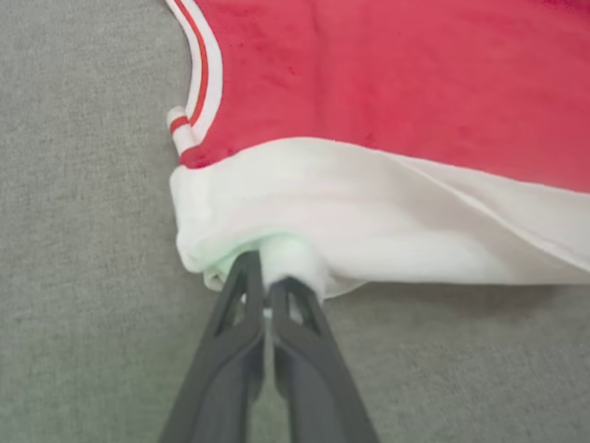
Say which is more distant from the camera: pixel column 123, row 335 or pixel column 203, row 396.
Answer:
Pixel column 123, row 335.
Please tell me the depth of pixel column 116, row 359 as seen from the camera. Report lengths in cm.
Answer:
Roughly 15.1 centimeters.
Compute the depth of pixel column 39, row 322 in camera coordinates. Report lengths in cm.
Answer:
Roughly 15.4 centimeters.
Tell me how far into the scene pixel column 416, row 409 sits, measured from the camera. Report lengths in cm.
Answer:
Roughly 14.9 centimeters.
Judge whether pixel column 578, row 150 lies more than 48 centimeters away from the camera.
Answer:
No.
